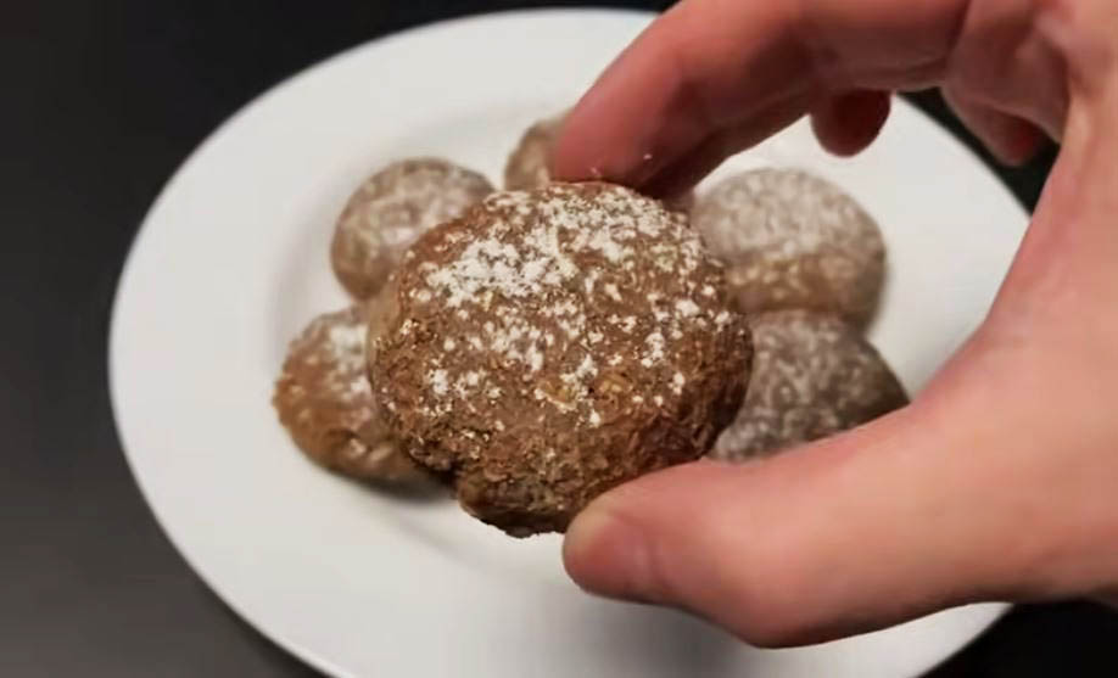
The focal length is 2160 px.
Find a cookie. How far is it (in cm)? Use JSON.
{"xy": [559, 351], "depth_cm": 30.5}
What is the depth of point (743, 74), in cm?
36.7
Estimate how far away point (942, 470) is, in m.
0.274
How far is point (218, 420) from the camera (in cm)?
40.8
